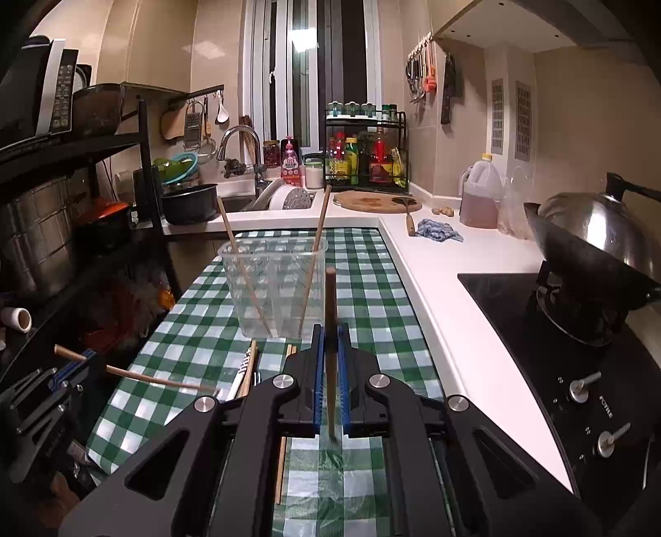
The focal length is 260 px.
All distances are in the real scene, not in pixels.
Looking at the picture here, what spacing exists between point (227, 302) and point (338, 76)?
4.340ft

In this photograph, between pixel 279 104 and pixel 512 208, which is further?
pixel 279 104

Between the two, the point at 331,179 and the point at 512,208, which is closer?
the point at 512,208

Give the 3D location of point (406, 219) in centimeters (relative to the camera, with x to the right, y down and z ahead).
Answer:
(22.8, -14.8, 73.2)

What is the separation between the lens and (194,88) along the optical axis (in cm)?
103.4

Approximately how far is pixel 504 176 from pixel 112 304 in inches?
55.34

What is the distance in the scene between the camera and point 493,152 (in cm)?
72.8

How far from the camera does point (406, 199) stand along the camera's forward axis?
87.7 centimetres

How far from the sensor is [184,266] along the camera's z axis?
0.91m

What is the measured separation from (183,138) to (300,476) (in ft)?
5.31

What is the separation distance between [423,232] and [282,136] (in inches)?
42.01

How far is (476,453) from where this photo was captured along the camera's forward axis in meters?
0.04

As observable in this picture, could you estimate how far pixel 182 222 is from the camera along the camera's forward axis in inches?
30.43

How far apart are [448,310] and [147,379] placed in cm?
48.7

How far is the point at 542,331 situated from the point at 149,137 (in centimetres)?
177.3

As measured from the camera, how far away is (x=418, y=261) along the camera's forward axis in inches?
20.58

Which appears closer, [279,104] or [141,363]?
[141,363]

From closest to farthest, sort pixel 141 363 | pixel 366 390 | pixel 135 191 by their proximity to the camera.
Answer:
pixel 366 390
pixel 141 363
pixel 135 191

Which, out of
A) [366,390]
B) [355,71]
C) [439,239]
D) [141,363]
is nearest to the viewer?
[366,390]

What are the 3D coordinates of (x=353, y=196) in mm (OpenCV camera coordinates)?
(95, -294, 1009)

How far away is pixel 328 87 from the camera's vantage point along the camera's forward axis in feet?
3.79

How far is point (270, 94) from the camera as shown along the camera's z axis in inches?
47.10

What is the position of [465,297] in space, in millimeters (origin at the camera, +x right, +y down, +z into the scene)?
(233, 50, 394)
